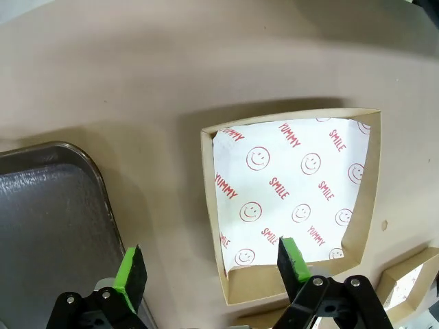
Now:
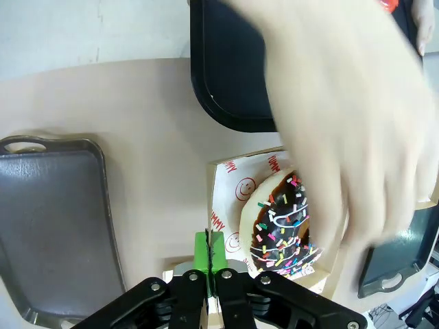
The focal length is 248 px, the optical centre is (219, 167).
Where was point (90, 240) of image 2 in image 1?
hidden
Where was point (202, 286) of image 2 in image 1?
on the gripper
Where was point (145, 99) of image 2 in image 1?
[178, 46]
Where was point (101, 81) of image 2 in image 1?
[85, 24]
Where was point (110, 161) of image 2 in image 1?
[117, 178]
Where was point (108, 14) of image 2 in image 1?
out of view
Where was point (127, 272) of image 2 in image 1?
out of view
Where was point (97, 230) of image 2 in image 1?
hidden
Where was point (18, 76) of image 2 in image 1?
out of view
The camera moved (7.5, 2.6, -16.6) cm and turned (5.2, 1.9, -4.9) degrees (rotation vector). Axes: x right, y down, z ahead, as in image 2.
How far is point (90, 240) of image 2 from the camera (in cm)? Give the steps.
Match in image 1: hidden, so can't triangulate
Depth by eye ~ 35.1 cm
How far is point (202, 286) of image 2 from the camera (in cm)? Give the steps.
Match in image 1: it moves with the camera, so can't triangulate
Depth by eye ~ 9.0 cm
